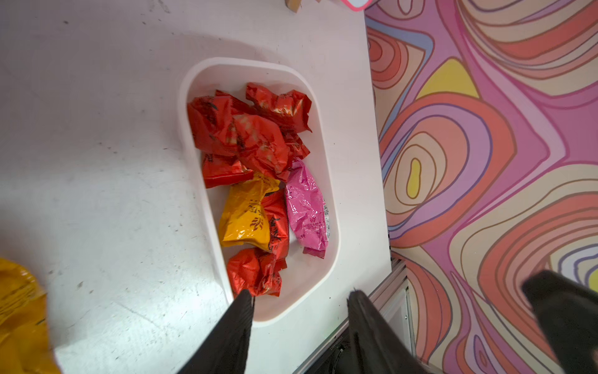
What's the horizontal offset of the red tea bag at (285, 108) from the tool tip in this view? (Unit: centimetres) Number only. Use signs: + is right. -1.6
Can you tell me the distance from the gripper's fingers to the pink sachet? (Unit: centimetres) Number only. 19.2
From this vantage point, how far off is the red tea bag at (285, 108)? (Unit: centimetres) Number only. 23.6
